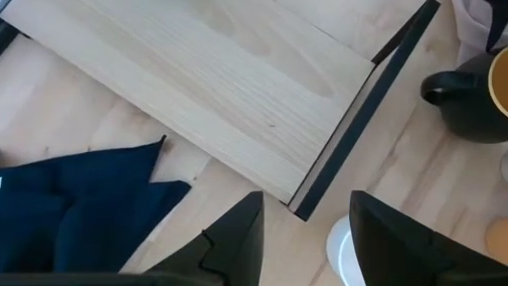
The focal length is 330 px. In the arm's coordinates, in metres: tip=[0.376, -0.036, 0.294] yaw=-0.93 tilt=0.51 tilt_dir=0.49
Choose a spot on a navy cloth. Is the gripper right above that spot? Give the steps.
Navy cloth: at (55, 208)
Going straight down, the gripper lands at: (268, 203)
Error right in the picture ≈ -0.243 m
Error up in the picture ≈ -0.006 m
Picture right, in the arm's axes = (cos(yaw), sin(yaw)) = (cos(-0.93), sin(-0.93)) = (0.598, -0.802)
Picture up, in the arm's axes = (-sin(yaw), cos(yaw)) = (0.802, 0.598)
Move = error right · picture right + error up · picture up = -0.243 · (0.598, -0.802) + (-0.006) · (0.802, 0.598) = (-0.150, 0.191) m
New position = tip + move = (0.376, -0.036) + (-0.150, 0.191) = (0.226, 0.155) m
Length of the move = √((-0.150)² + 0.191²) = 0.243 m
Lined up (within 0.02 m)? 0.243 ≥ 0.02, so no
